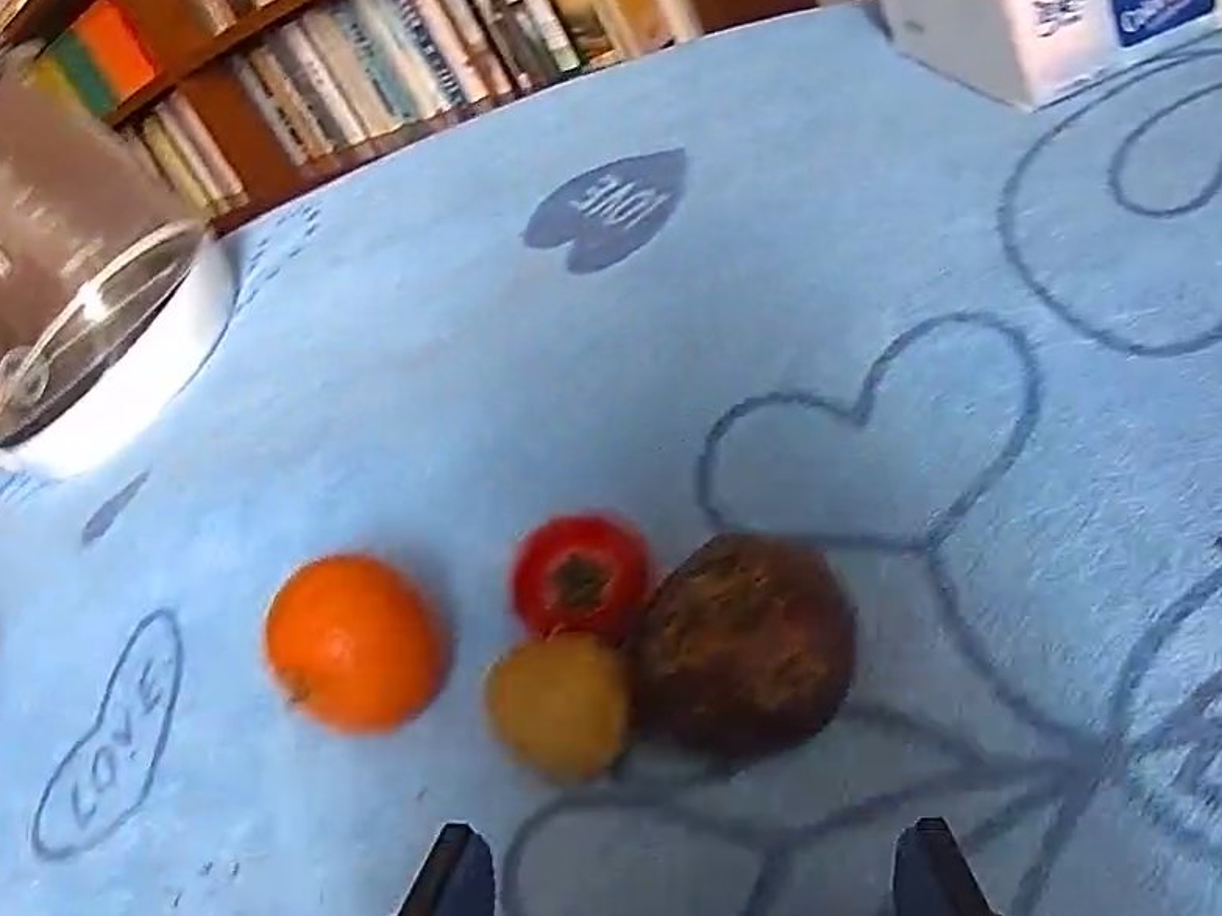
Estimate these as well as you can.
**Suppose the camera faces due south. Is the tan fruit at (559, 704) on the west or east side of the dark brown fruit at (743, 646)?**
east

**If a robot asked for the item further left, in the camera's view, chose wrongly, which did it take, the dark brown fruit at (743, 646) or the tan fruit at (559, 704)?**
the dark brown fruit

